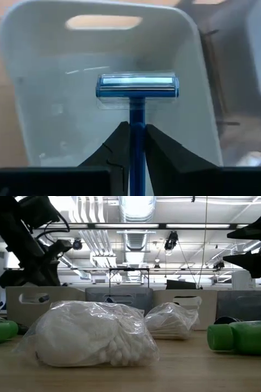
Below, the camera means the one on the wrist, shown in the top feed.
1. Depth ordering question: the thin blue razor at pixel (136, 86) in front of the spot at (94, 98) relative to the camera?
Yes
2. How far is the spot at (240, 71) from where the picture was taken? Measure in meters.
0.256
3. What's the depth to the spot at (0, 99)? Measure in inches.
5.4
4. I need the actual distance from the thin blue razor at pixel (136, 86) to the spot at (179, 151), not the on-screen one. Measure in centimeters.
3.2
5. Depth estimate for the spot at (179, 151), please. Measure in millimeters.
71
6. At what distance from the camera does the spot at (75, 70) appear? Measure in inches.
6.6
